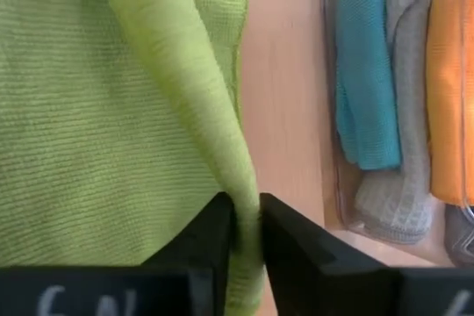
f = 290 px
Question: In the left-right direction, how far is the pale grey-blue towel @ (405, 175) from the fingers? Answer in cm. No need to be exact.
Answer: right 12

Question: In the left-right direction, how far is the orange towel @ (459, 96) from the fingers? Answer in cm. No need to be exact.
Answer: right 13

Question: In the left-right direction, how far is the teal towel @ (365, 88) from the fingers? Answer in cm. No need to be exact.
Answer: right 9

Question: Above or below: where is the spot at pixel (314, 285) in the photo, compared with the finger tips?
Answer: below

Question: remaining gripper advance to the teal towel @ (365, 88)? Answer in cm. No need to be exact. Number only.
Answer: 11

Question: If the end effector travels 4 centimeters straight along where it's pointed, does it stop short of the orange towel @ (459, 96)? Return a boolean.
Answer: true

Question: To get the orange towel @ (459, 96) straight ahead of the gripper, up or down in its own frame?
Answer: up

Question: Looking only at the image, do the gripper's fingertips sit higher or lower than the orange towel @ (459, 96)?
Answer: lower

